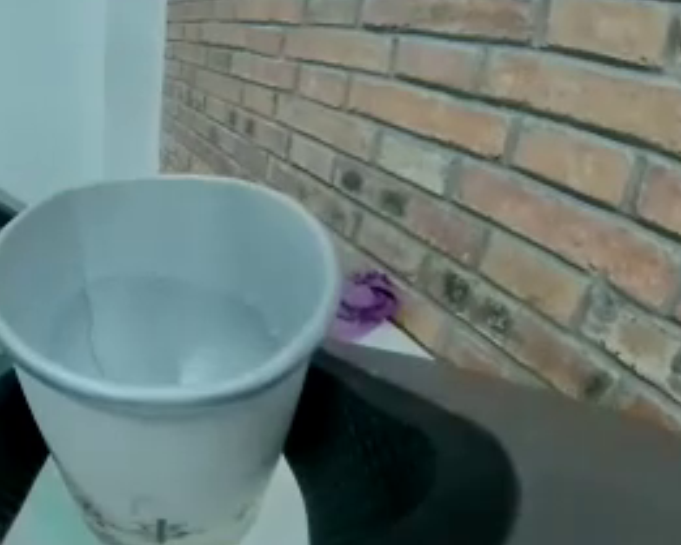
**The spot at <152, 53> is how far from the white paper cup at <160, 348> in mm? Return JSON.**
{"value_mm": 1264}

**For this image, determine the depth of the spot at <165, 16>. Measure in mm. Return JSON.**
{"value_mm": 964}

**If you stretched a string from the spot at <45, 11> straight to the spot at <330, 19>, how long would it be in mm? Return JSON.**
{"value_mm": 1041}

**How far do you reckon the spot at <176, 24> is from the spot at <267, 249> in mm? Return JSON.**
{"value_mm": 1158}

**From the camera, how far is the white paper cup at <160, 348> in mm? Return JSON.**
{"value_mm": 104}

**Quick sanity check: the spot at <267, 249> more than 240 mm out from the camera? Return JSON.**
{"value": false}

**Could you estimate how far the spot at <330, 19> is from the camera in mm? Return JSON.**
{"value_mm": 526}

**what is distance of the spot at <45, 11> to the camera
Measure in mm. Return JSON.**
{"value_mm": 814}

